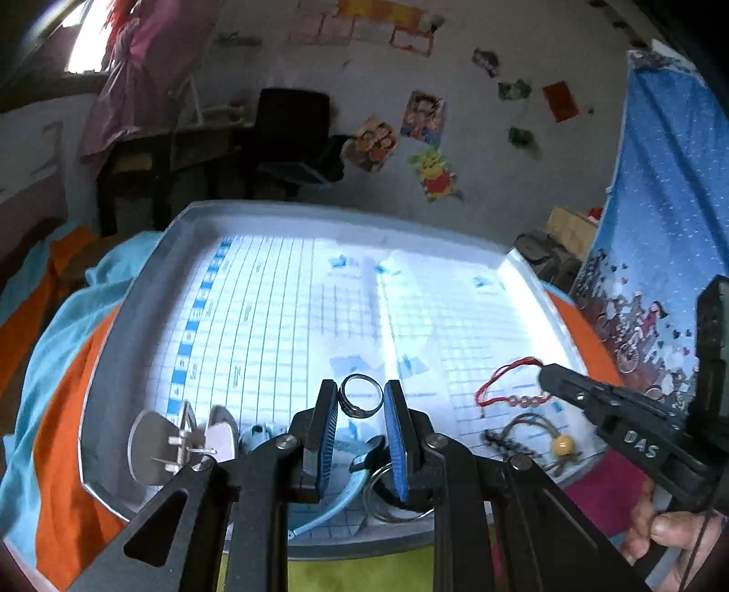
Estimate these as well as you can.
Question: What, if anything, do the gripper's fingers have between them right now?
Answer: The gripper is holding a thin silver-coloured ring between its fingertips.

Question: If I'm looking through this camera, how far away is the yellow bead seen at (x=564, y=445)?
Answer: It's roughly 14.5 centimeters from the lens.

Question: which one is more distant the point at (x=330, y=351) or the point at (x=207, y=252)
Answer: Probably the point at (x=207, y=252).

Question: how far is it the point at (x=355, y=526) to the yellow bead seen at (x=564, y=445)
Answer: Straight line: 15.2 centimeters.

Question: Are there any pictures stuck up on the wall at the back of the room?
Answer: Yes, several colourful pictures are stuck on the back wall.

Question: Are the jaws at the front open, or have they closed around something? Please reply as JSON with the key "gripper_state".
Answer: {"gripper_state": "closed around something"}

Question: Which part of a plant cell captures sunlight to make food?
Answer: The chloroplast

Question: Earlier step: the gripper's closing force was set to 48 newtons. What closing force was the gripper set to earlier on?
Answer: The closing force was set to 48 newtons.

